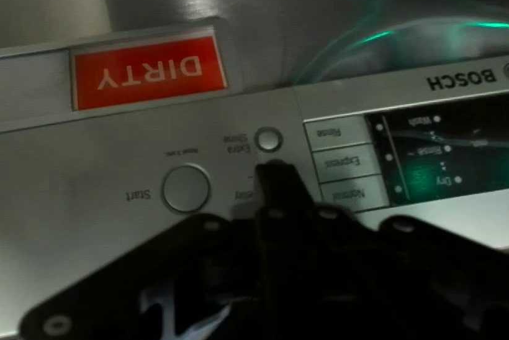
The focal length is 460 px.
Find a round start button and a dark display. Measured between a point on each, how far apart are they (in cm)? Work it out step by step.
Round start button: pixel (186, 188), depth ≈ 20.3 cm
Dark display: pixel (493, 140), depth ≈ 21.3 cm
Gap across the image ≈ 14.4 cm
Depth gap = 21.3 − 20.3 = 1.0 cm
Distance = √(gap across the image² + depth gap²) = √(14.4² + 1.0²) = 14.4 cm
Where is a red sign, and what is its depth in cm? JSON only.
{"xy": [149, 73], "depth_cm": 23.6}
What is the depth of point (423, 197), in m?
0.20
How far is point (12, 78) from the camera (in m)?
0.23
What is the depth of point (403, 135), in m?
0.21
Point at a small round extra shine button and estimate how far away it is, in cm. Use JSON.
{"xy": [269, 140], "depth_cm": 21.1}
